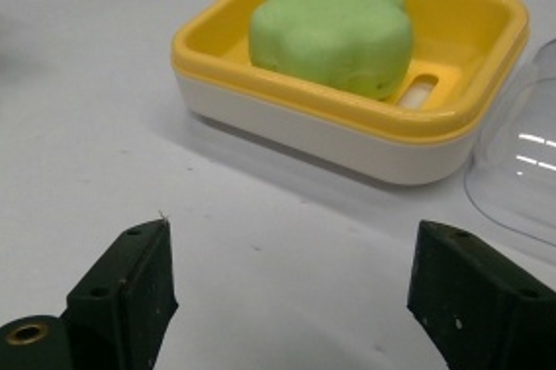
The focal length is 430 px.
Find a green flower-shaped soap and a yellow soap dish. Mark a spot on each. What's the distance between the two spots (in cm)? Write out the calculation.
Green flower-shaped soap: pixel (335, 44), depth: about 15.0 cm
Yellow soap dish: pixel (402, 138), depth: about 13.6 cm
Difference in the image plane: about 4.1 cm
Depth difference = 15.0 - 13.6 = 1.4 cm
Distance = sqrt(difference in the image plane^2 + depth difference^2) = sqrt(4.1^2 + 1.4^2) = 4.3 cm
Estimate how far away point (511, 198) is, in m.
0.151
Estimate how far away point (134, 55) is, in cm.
25.1
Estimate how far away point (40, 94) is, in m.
0.240
